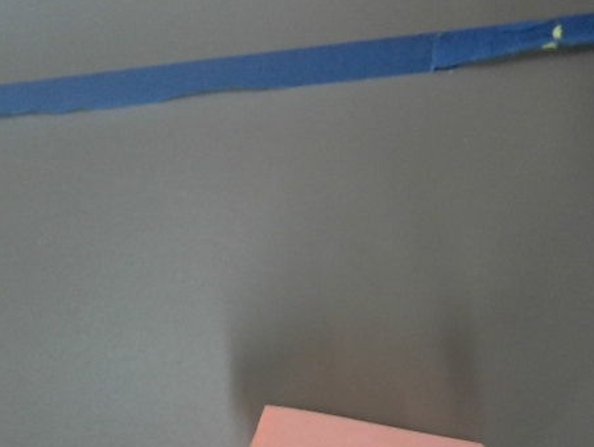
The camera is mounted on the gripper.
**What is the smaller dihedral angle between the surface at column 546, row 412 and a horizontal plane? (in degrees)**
0

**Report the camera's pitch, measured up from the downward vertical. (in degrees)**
7

